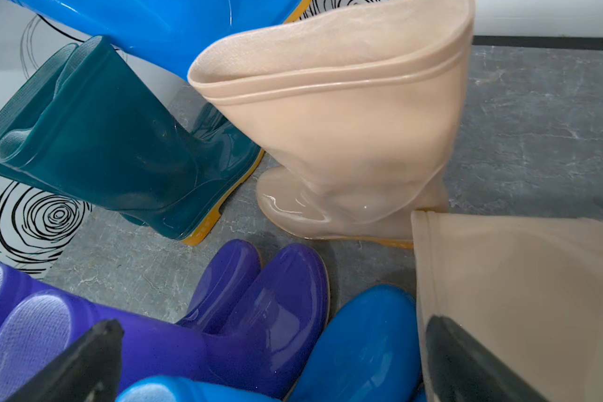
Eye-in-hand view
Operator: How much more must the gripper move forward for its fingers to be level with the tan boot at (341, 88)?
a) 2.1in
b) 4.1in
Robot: b)
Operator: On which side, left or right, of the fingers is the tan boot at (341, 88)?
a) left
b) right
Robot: b)
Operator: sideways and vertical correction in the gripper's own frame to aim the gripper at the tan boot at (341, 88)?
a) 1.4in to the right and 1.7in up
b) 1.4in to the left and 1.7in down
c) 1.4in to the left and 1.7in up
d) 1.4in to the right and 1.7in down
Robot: a)
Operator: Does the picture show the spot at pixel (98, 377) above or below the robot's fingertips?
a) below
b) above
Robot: a)
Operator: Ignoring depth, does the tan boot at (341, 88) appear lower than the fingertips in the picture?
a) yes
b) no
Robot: b)
